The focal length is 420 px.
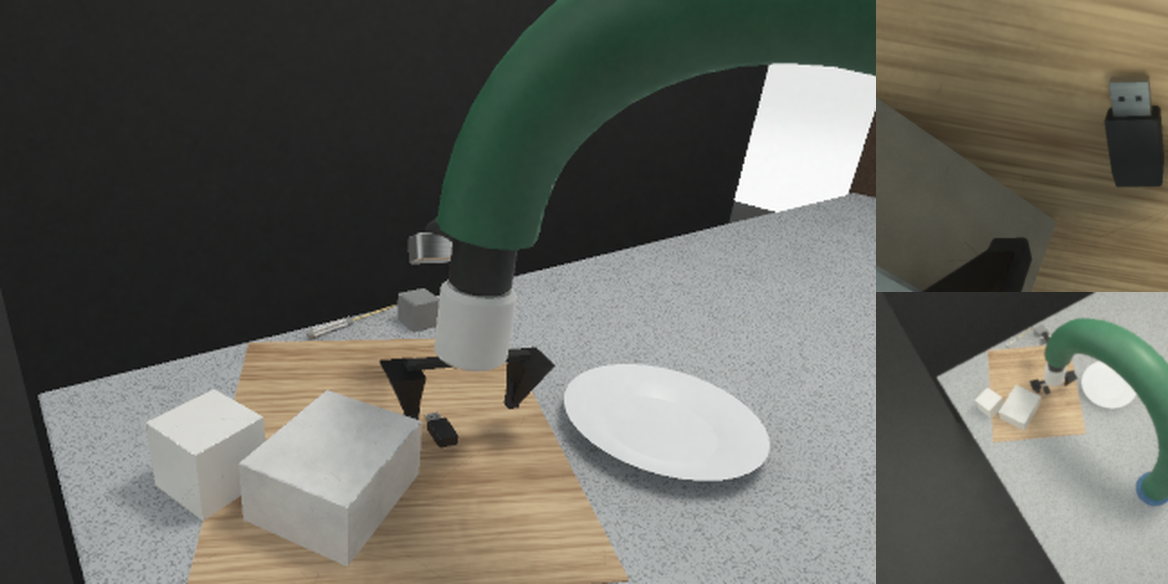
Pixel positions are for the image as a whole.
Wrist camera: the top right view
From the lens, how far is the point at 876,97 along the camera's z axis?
16.3cm

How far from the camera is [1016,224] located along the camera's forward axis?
6.35 inches

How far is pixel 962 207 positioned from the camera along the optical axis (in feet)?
0.505

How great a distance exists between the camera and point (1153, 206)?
15.5 centimetres

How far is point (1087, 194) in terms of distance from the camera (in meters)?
0.161

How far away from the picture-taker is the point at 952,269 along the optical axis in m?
0.140

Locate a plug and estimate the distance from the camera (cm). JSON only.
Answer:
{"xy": [1133, 134], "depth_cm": 12.9}

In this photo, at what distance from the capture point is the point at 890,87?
159mm
